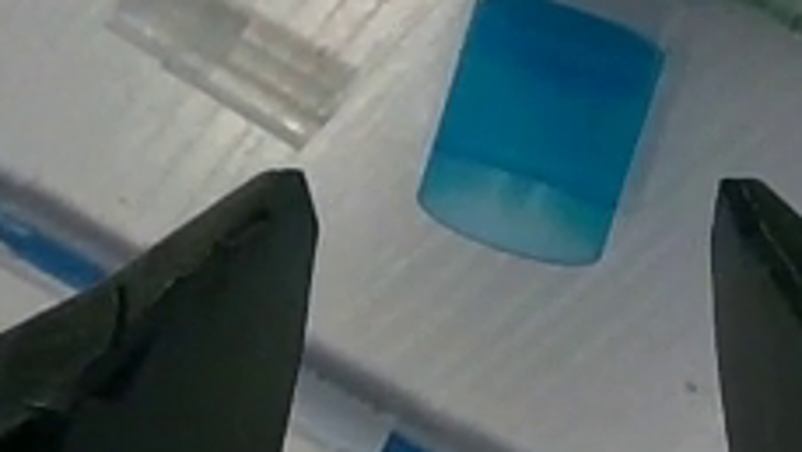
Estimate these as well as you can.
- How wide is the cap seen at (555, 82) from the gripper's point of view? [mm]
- 25 mm
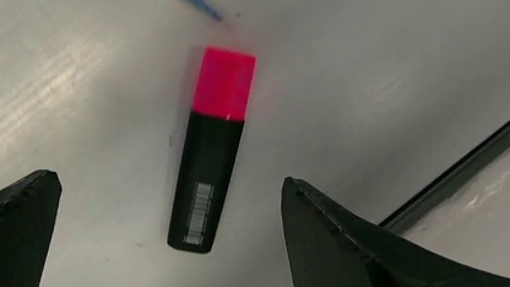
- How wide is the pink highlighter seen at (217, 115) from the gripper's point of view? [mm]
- 26 mm
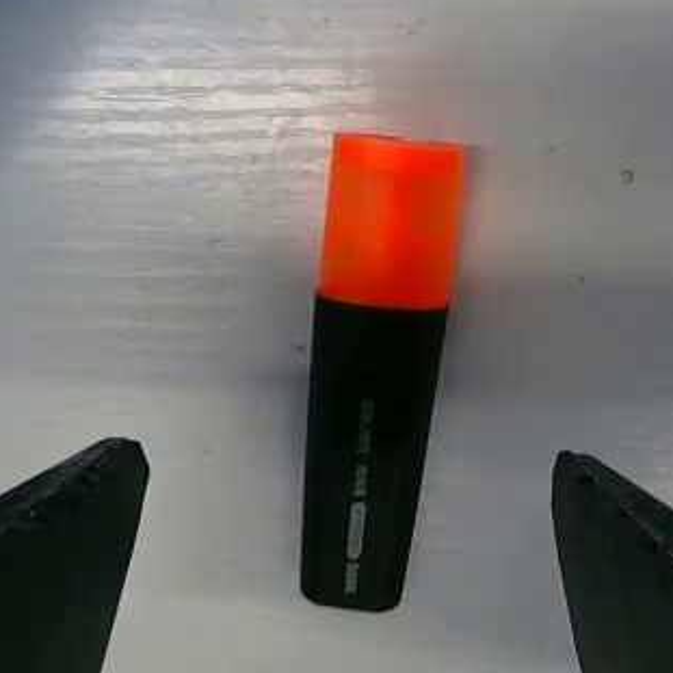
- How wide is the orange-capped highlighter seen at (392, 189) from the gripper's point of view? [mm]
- 26 mm
